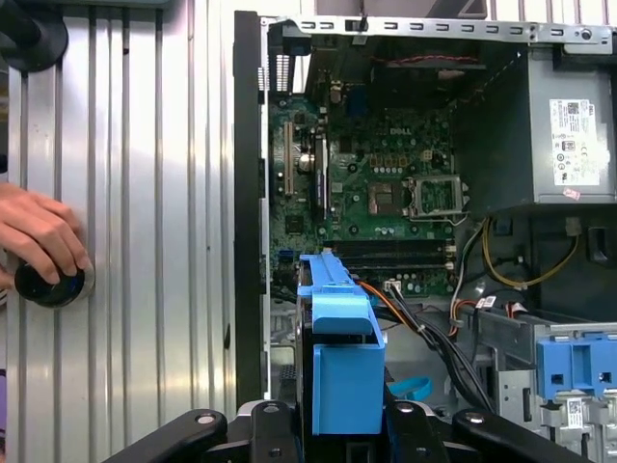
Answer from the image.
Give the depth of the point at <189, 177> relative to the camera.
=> 470 mm
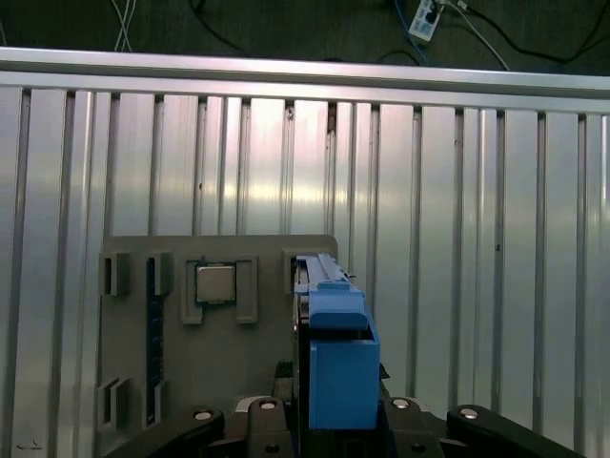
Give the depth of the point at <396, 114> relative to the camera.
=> 353 mm
